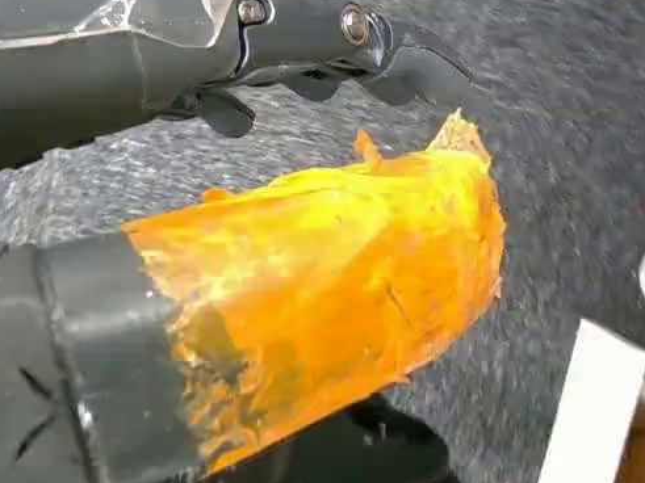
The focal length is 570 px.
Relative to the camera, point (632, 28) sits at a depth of 60.8 centimetres.
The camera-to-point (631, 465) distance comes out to 58.7 centimetres.
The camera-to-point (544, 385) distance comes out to 62.5 centimetres.
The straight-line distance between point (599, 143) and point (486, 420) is 32.8 centimetres.
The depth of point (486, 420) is 64.0 centimetres.
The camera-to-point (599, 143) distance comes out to 61.1 centimetres.
